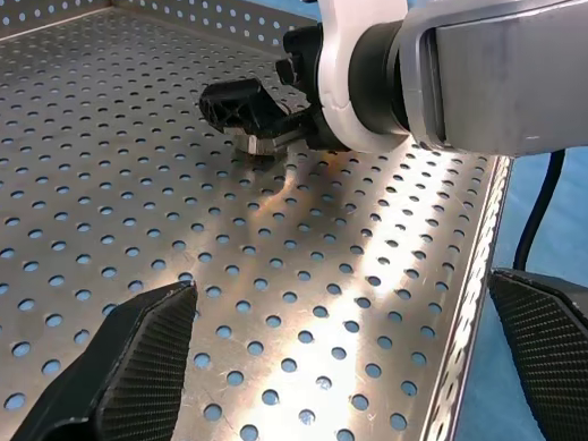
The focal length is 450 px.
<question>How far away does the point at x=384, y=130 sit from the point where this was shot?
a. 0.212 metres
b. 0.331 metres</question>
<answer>a.</answer>
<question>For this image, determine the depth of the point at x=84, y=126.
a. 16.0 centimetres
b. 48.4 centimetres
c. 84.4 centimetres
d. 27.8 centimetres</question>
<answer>d.</answer>
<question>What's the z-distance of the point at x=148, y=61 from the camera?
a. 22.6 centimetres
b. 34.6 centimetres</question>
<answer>b.</answer>
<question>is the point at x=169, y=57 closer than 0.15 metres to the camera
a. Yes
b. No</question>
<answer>b.</answer>
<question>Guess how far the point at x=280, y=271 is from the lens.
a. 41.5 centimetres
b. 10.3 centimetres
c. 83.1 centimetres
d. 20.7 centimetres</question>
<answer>d.</answer>
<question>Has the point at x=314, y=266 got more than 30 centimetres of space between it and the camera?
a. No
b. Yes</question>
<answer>a.</answer>
